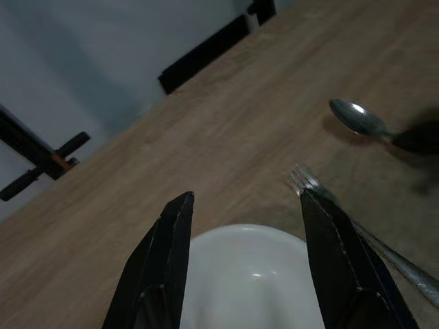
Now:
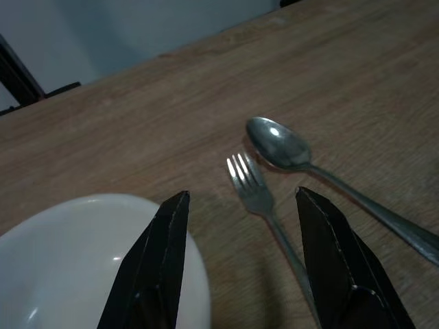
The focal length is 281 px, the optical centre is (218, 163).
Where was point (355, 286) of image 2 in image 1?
on the gripper
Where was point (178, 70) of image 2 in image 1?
[197, 103]
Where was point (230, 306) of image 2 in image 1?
hidden
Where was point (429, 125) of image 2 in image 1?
[434, 104]
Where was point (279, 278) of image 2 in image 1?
hidden
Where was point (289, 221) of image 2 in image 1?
[354, 211]
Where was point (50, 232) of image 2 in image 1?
hidden
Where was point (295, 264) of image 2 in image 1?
[374, 243]
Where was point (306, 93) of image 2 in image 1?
[321, 99]
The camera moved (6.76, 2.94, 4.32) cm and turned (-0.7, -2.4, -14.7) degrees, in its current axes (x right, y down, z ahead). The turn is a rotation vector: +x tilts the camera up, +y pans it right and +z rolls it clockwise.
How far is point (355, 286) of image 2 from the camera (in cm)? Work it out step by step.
Same point in image 1: it moves with the camera, so can't triangulate
Depth by eye ≈ 6.5 cm
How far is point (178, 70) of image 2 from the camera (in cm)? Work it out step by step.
Same point in image 1: (197, 103)
Lens distortion: small
With the camera's turn undone = (197, 103) rotated by (0.7, 2.4, 14.7) degrees = (225, 98)
Disparity in x = 225 - 178 = 47 px
Pixels from centre = 225 - 218 = 7 px
Depth = (focal length * move right - pixels from centre * move ahead) / disparity = (281 * 6.76 - 7 * 4.32) / 47 = (1899.56 - 30.24) / 47 = 1869.32 / 47 = 39.8 cm
